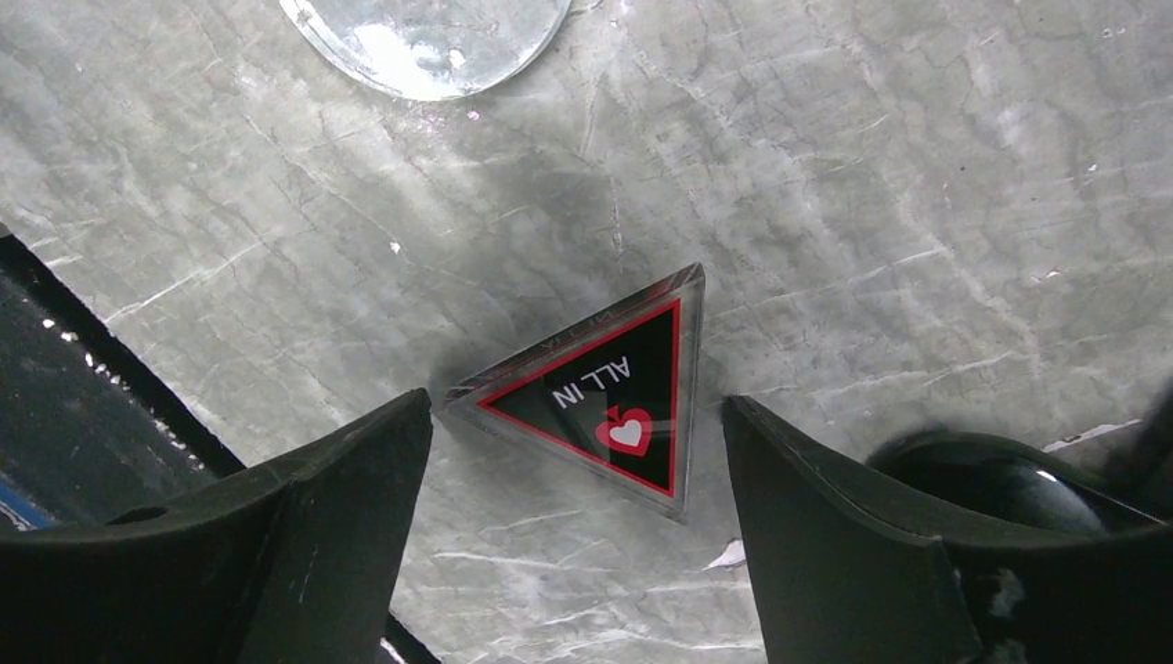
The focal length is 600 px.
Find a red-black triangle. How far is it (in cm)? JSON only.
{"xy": [592, 401], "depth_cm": 15.0}
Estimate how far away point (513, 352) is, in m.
0.149
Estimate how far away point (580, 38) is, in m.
0.116
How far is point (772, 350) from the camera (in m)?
0.144
